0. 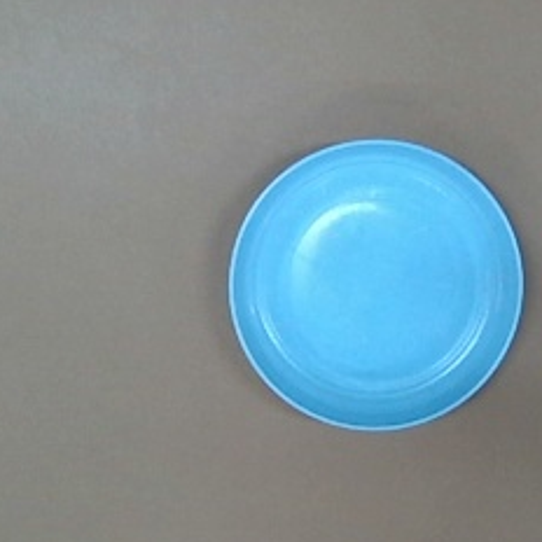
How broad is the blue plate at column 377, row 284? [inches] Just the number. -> 7.9
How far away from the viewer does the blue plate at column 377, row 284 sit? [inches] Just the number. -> 25.0
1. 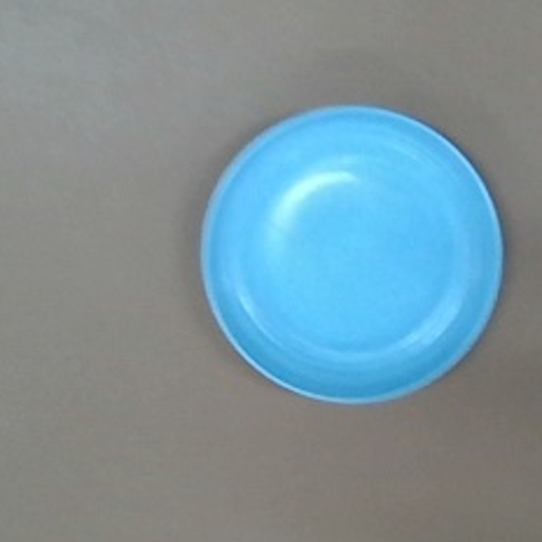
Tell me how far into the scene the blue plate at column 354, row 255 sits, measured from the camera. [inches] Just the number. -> 24.7
